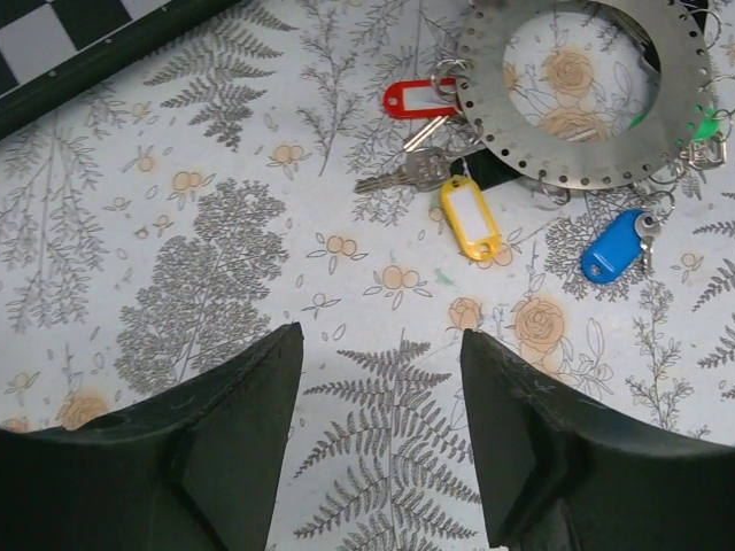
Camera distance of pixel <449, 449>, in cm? 25.5 centimetres
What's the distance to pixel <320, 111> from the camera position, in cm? 28.7 centimetres
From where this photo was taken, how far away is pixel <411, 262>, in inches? 10.7 inches
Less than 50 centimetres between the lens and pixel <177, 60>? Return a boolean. true
